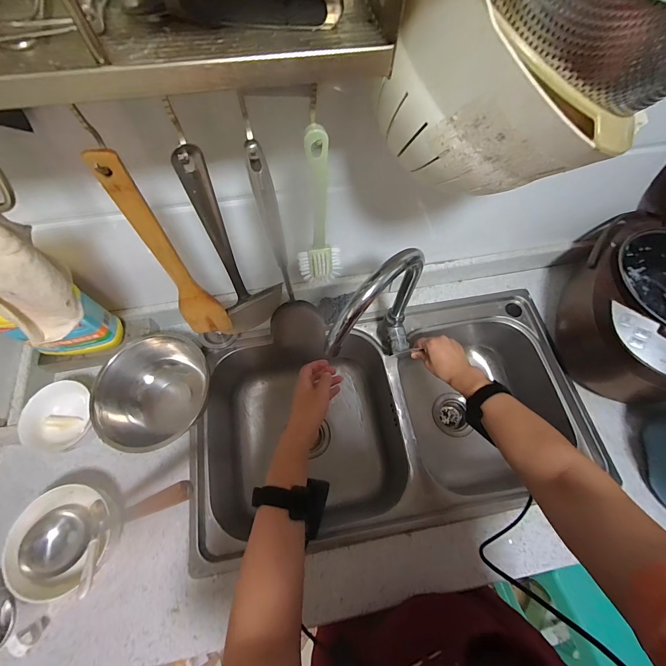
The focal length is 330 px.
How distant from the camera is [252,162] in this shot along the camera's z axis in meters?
0.294

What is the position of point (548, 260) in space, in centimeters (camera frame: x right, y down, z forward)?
(49.8, -16.7, 75.6)

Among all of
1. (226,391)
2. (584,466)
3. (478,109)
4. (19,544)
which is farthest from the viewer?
(226,391)

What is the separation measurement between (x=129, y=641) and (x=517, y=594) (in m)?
1.069

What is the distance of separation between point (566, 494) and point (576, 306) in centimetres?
41.4

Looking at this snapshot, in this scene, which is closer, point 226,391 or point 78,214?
point 78,214

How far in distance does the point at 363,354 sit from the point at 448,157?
591 millimetres

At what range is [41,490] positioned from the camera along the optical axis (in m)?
0.567

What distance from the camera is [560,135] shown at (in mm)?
205

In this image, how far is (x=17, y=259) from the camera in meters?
0.296

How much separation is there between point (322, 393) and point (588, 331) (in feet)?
1.669

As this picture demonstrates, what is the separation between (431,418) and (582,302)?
410 mm

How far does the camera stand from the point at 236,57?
8.79 inches

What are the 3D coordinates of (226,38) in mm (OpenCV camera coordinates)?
(-75, -206, 229)

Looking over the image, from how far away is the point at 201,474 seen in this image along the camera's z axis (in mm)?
607

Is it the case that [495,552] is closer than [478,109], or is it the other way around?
[478,109]

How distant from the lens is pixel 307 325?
572mm

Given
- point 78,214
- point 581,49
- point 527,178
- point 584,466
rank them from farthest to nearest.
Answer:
point 78,214, point 584,466, point 527,178, point 581,49

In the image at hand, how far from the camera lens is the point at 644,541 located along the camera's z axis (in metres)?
0.282

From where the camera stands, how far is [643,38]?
170mm

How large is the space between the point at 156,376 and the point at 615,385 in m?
0.863

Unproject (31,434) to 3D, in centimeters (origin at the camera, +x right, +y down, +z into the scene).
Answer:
(-51.6, 17.4, 56.1)

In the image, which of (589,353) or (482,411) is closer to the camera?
(482,411)
